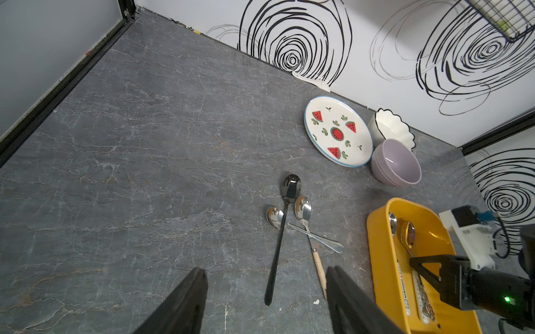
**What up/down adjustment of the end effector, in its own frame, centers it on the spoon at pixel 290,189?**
10.4 cm down

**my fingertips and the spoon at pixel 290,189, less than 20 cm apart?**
no

